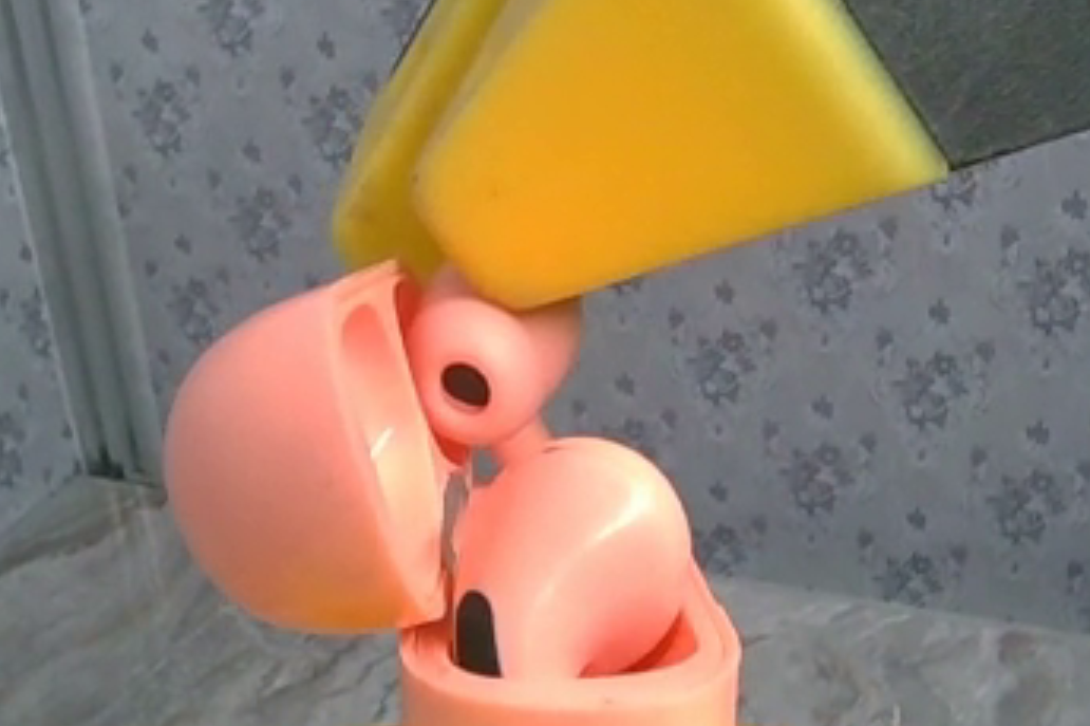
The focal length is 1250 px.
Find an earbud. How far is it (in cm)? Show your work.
Position in the image: (575, 540)
Opposite edges: (461, 557), (689, 557)
Apparent size = 689 - 461 = 228 px
Actual size ≈ 1.5 cm
Depth = focal length × actual size / apparent size = 1250 × 1.5 / 228 = 8.2 cm
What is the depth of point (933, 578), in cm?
73.0
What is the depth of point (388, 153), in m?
0.127
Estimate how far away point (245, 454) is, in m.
0.069
